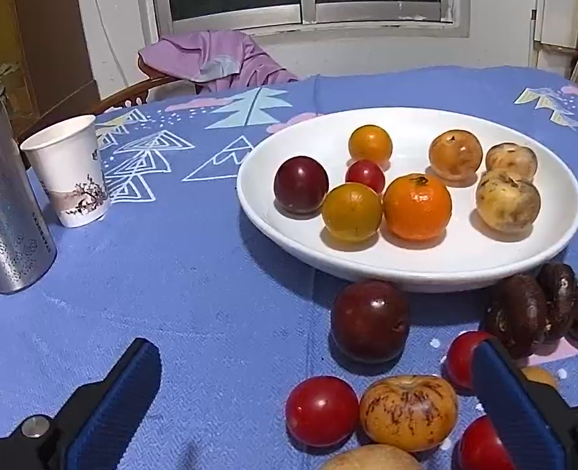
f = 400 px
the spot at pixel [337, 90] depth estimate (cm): 52.6
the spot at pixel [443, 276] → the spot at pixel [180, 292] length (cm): 15.9
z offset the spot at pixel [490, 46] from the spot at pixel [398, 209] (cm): 103.1
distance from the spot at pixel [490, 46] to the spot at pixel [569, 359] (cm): 148.0
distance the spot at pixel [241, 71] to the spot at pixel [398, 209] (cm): 91.7
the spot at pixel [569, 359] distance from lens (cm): 17.1
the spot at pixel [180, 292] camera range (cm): 24.9
